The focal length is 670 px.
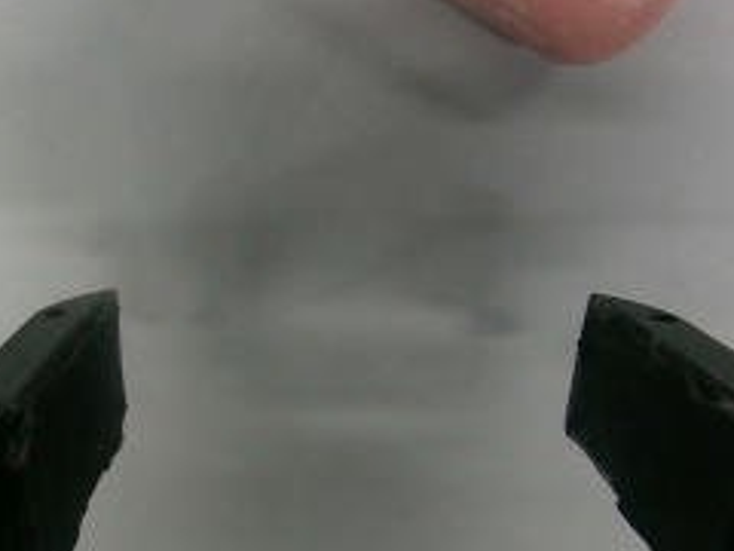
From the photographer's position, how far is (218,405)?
0.128m

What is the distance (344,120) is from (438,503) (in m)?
0.080

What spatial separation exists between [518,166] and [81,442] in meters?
0.084

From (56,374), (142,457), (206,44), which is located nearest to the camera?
(56,374)

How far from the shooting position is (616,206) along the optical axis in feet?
0.407

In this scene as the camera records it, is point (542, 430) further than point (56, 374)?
Yes

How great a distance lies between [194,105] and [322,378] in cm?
5.6

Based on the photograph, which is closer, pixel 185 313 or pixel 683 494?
pixel 683 494

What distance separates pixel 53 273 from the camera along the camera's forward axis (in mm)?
117

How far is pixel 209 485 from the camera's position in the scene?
134 millimetres

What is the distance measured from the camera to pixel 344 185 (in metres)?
0.118

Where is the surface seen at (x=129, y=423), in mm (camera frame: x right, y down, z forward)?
(-48, 30, 128)

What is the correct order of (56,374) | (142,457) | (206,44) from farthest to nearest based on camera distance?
(142,457), (206,44), (56,374)

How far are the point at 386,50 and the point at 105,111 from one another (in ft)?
0.158

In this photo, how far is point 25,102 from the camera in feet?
0.354

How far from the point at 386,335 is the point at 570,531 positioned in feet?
0.199

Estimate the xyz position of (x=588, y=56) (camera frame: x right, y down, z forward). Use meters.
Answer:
(0.029, -0.029, 0.095)

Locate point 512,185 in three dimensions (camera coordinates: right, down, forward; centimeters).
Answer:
(2.5, -1.6, 12.1)

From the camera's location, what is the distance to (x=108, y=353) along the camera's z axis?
0.090 metres

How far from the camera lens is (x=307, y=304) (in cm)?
12.4

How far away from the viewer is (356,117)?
11.5 cm

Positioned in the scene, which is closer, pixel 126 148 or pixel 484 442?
pixel 126 148
